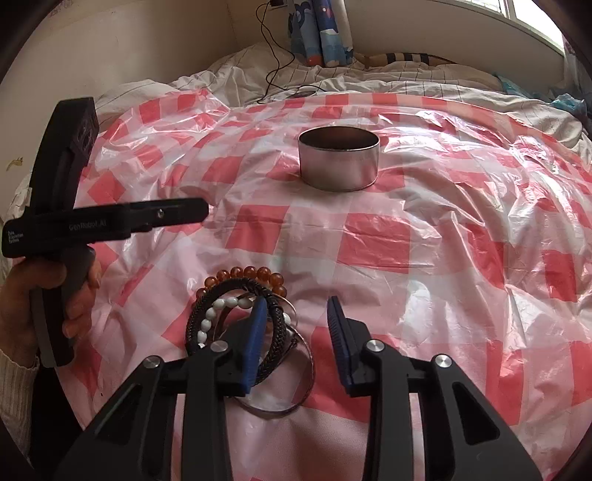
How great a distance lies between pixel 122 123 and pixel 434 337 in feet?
1.855

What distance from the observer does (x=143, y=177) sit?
0.319 metres

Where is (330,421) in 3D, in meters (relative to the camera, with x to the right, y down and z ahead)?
(0.018, 0.094, 0.096)

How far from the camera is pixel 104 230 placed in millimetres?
89

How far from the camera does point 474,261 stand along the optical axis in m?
0.133

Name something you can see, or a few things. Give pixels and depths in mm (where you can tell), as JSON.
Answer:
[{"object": "thin metal bangle", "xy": [296, 400]}, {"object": "open round metal tin", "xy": [339, 163], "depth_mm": 224}, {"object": "red-and-white checked plastic sheet", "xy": [370, 237], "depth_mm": 182}, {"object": "amber bead bracelet", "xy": [252, 275]}, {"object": "black braided band", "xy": [276, 352]}]

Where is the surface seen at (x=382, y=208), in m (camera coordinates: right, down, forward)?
(0.081, -0.038, 0.204)

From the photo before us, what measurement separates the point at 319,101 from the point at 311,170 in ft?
1.128

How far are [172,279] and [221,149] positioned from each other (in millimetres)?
255

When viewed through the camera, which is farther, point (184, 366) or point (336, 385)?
point (336, 385)

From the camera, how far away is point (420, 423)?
0.251 feet

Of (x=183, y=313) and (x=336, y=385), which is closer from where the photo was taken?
(x=336, y=385)

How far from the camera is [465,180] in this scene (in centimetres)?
19.2

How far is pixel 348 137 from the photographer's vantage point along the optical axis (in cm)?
27.4

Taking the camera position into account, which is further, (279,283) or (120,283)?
(120,283)

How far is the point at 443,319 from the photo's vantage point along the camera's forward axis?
12.0 centimetres

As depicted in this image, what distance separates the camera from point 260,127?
39.4 cm

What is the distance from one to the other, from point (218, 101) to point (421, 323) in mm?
720
